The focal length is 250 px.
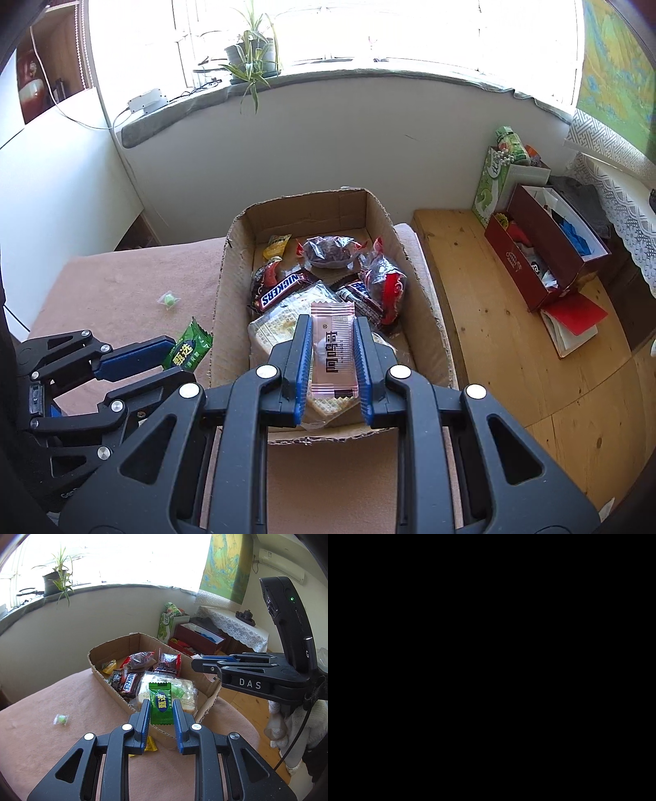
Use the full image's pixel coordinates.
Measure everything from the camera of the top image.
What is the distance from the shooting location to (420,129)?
58.8 centimetres

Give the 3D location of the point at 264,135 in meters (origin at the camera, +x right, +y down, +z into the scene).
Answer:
(-0.173, -0.328, 0.603)

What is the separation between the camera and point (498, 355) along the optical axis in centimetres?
43.2

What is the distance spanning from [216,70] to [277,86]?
23.65 inches

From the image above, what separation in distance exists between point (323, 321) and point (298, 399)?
0.057 metres

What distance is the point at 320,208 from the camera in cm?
32.2

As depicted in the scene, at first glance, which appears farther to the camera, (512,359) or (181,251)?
(512,359)

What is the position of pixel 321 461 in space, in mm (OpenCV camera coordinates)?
(-7, 166, 159)

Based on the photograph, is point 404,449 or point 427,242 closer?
point 404,449

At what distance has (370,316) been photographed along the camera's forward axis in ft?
0.743

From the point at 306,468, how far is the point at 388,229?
24.2cm

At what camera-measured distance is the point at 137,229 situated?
2.566ft

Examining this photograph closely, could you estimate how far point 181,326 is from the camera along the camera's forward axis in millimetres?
263

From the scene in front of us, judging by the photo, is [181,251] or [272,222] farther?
[181,251]

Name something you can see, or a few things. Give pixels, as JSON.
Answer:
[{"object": "table", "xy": [101, 284]}]

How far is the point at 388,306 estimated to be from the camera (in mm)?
217

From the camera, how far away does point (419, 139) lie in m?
0.612

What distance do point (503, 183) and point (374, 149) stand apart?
0.381 meters
